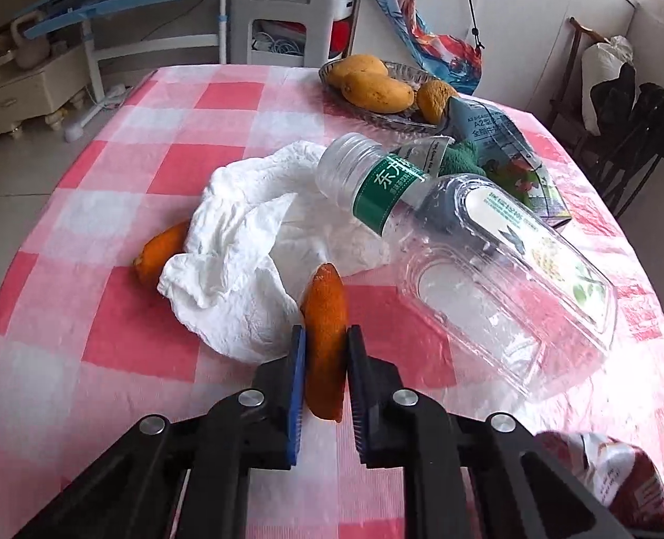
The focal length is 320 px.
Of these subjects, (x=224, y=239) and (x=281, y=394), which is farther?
(x=224, y=239)

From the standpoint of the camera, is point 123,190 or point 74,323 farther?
point 123,190

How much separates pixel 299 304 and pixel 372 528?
0.323 ft

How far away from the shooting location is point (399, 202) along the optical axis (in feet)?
0.446

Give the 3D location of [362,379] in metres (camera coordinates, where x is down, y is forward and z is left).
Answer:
(0.032, 0.091, -0.009)

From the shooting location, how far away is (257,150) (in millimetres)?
210

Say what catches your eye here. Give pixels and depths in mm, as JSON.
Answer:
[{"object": "checked table", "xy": [124, 186], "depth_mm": 171}]

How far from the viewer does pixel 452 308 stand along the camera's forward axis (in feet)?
0.433

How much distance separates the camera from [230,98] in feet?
0.817

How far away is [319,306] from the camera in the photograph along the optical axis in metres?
0.124

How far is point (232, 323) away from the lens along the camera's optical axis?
12.3 centimetres

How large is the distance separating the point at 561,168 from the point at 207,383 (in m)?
0.374

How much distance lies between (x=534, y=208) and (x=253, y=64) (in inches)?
43.54

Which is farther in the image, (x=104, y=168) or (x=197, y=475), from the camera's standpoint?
(x=104, y=168)

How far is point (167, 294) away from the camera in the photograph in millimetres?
114

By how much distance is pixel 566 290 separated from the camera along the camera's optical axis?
0.101m

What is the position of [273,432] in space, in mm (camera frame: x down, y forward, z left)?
(40, 71, 14)

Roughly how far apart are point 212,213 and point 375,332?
3.56 inches
